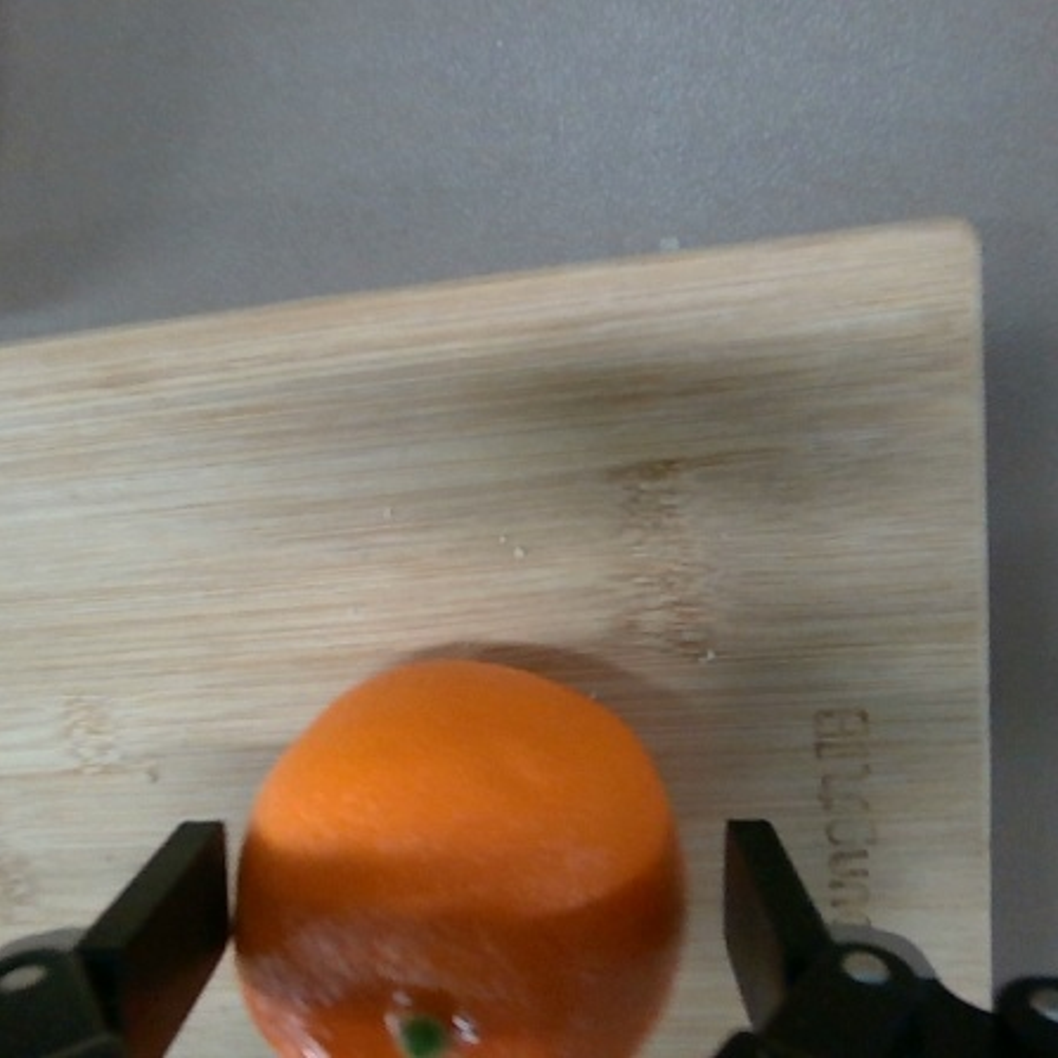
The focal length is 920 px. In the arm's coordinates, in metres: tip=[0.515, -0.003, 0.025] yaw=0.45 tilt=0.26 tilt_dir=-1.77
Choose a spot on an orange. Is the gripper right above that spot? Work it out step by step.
Orange: pixel (462, 881)
Going straight down, the gripper lands at: (477, 846)
Gap right in the picture ≈ 0.006 m
Gap up in the picture ≈ 0.020 m, after correcting for the viewing angle (in raw pixels, the point is below the landing spot)
Picture right, in the arm's axes = (cos(yaw), sin(yaw)) = (cos(0.45), sin(0.45)) = (0.900, 0.435)
Picture up, in the arm's axes = (-sin(yaw), cos(yaw)) = (-0.435, 0.900)
Move = gap right · picture right + gap up · picture up = 0.006 · (0.900, 0.435) + 0.020 · (-0.435, 0.900) = (-0.003, 0.021) m
Target = tip + move = (0.515, -0.003) + (-0.003, 0.021) = (0.512, 0.018) m
Distance to move = √((-0.003)² + 0.021²) = 0.021 m
Lined up (within 0.02 m)? 0.021 ≥ 0.02, so no
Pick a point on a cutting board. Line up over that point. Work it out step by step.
Cutting board: pixel (678, 484)
Going straight down, the gripper lands at: (477, 846)
Gap right in the picture ≈ 0.034 m
Gap up in the picture ≈ 0.062 m
Picture right, in the arm's axes = (cos(yaw), sin(yaw)) = (cos(0.45), sin(0.45)) = (0.900, 0.435)
Picture up, in the arm's axes = (-sin(yaw), cos(yaw)) = (-0.435, 0.900)
Move = gap right · picture right + gap up · picture up = 0.034 · (0.900, 0.435) + 0.062 · (-0.435, 0.900) = (0.004, 0.071) m
Target = tip + move = (0.515, -0.003) + (0.004, 0.071) = (0.519, 0.068) m
Distance to move = √(0.004² + 0.071²) = 0.071 m
Already lined up (within 0.02 m)? 0.071 ≥ 0.02, so no
